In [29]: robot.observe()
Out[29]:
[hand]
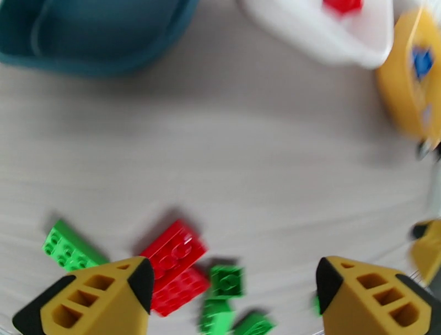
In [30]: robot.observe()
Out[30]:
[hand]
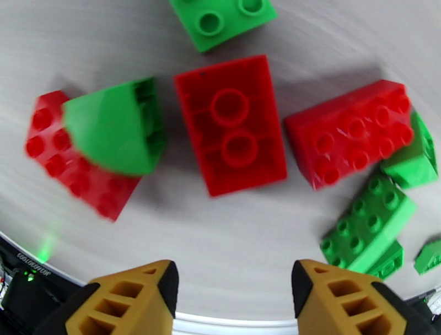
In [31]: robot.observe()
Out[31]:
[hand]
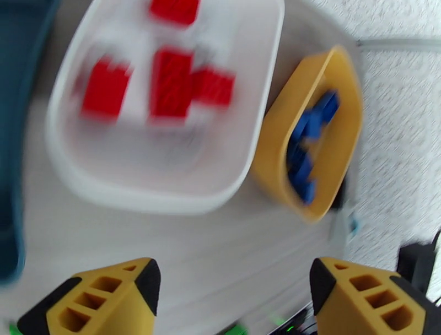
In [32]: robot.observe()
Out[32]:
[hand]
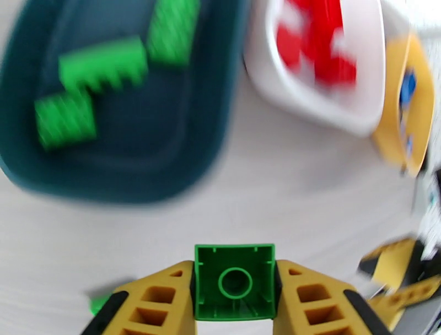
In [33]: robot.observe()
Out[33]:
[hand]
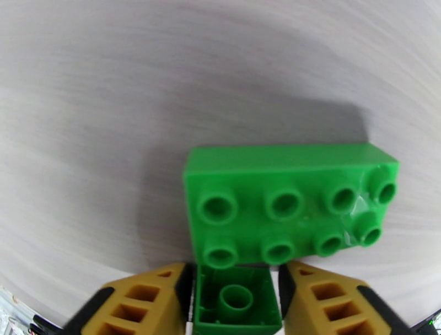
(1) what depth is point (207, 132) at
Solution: Roughly 6.8 cm from the viewpoint.
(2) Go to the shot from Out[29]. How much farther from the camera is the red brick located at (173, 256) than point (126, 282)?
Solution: Approximately 10.5 cm.
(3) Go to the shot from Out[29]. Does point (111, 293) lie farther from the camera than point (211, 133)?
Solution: No
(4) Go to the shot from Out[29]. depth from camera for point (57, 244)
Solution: Looks like 14.0 cm.
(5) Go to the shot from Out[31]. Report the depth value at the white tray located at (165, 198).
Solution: The camera is 15.3 cm from the white tray located at (165, 198).
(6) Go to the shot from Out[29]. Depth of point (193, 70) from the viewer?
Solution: It's 17.5 cm away.
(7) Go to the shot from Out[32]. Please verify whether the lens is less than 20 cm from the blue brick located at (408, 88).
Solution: No
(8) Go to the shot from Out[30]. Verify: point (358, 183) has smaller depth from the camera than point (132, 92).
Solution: No
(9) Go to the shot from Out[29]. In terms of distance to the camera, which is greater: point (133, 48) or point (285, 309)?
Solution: Point (285, 309) is farther.
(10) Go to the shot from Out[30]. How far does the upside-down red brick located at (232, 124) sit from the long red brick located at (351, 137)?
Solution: Best guess: 5.0 cm.
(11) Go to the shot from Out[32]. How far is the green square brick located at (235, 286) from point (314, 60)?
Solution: Roughly 22.9 cm.
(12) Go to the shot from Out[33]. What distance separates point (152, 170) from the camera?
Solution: Point (152, 170) sits about 7.1 cm away.
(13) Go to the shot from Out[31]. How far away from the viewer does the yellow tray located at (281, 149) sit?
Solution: 22.4 cm or so.
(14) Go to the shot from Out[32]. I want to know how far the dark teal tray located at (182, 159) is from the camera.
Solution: It's 17.0 cm away.
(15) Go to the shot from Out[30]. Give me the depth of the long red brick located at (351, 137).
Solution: Roughly 8.6 cm.
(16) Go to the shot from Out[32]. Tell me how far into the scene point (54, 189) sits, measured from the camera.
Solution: Maybe 10.1 cm.
